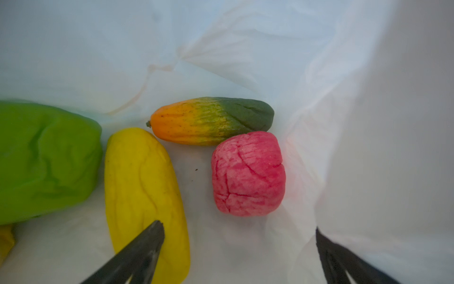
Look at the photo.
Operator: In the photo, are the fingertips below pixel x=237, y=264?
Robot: No.
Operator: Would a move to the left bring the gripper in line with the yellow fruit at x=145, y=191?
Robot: yes
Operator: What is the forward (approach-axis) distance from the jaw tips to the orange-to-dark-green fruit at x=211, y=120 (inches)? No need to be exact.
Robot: About 3 inches along the axis.
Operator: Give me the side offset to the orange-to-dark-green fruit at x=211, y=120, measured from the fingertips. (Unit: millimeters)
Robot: It comes to 22 millimeters left.
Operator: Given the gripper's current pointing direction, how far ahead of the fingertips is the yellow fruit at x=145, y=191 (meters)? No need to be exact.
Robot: 0.02 meters or so.
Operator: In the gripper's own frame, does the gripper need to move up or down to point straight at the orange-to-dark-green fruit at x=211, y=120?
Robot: Move the gripper up.
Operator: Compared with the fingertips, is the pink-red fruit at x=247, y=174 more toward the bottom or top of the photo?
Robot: The pink-red fruit at x=247, y=174 is nearer the top of the photo than the fingertips.
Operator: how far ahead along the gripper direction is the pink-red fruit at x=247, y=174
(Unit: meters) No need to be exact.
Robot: About 0.04 meters, forward only.
